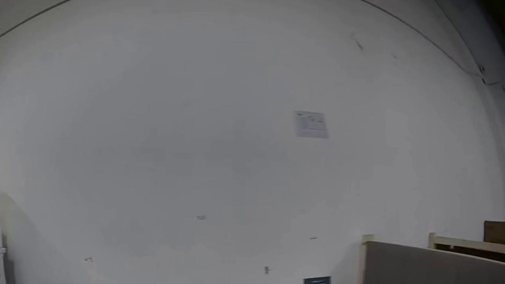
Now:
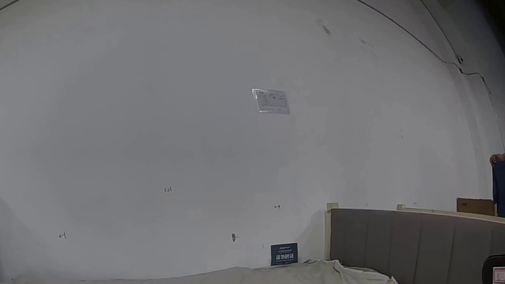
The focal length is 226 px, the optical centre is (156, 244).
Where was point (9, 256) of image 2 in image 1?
[32, 274]
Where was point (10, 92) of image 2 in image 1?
[37, 105]
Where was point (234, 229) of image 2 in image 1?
[267, 262]
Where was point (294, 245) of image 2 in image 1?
[327, 279]
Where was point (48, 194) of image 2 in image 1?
[74, 215]
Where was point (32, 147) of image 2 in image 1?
[59, 165]
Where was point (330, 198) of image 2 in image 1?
[365, 230]
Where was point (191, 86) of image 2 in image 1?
[226, 107]
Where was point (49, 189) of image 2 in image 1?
[76, 210]
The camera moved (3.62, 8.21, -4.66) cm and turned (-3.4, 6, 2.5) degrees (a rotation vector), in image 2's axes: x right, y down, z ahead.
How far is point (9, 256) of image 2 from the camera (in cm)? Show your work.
Same point in image 1: (32, 274)
Lens distortion: too large to triangulate
Depth by eye ≈ 132.6 cm
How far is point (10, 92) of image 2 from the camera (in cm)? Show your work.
Same point in image 1: (37, 105)
Lens distortion: too large to triangulate
Depth by eye ≈ 115.0 cm
